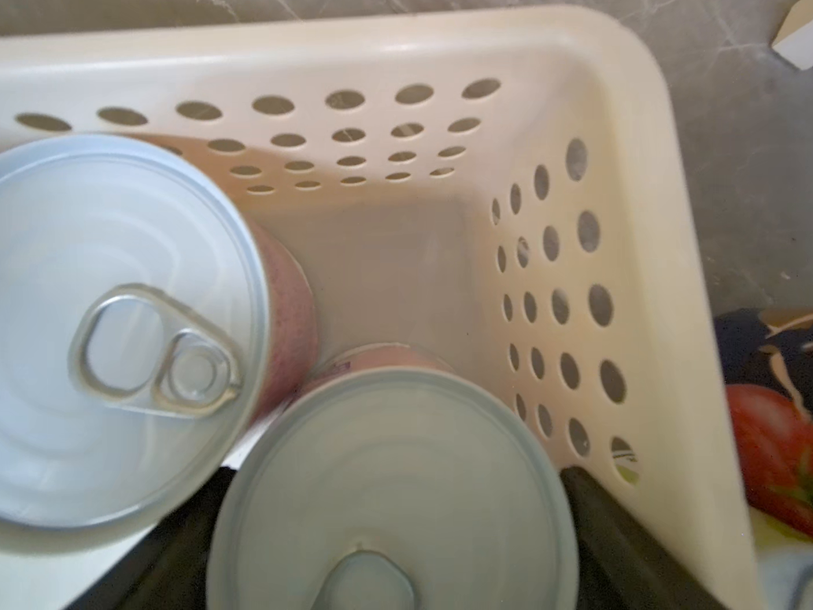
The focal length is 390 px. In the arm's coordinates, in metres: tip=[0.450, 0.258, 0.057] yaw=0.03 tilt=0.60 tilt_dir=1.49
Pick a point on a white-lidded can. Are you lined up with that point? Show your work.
White-lidded can: pixel (88, 319)
Going straight down, the gripper lands at: (394, 488)
Gap right in the picture ≈ -0.060 m
Gap up in the picture ≈ 0.037 m
Picture right, in the arm's axes = (cos(yaw), sin(yaw)) = (cos(0.03), sin(0.03)) = (1.000, 0.030)
Picture up, in the arm's axes = (-sin(yaw), cos(yaw)) = (-0.030, 1.000)
Move = gap right × picture right + gap up × picture up = -0.060 × (1.000, 0.030) + 0.037 × (-0.030, 1.000) = (-0.061, 0.035) m
Goal = tip + move = (0.450, 0.258) + (-0.061, 0.035) = (0.389, 0.293) m
Distance to move = √((-0.061)² + 0.035²) = 0.070 m
Lined up (within 0.02 m)? 0.070 ≥ 0.02, so no
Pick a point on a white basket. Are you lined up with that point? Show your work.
White basket: pixel (397, 247)
Going straight down, the gripper lands at: (394, 488)
Gap right in the picture ≈ 0.005 m
Gap up in the picture ≈ 0.064 m
Picture right, in the arm's axes = (cos(yaw), sin(yaw)) = (cos(0.03), sin(0.03)) = (1.000, 0.030)
Picture up, in the arm's axes = (-sin(yaw), cos(yaw)) = (-0.030, 1.000)
Move = gap right × picture right + gap up × picture up = 0.005 × (1.000, 0.030) + 0.064 × (-0.030, 1.000) = (0.003, 0.064) m
Goal = tip + move = (0.450, 0.258) + (0.003, 0.064) = (0.453, 0.322) m
Distance to move = √(0.003² + 0.064²) = 0.064 m
Lined up (within 0.02 m)? 0.064 ≥ 0.02, so no
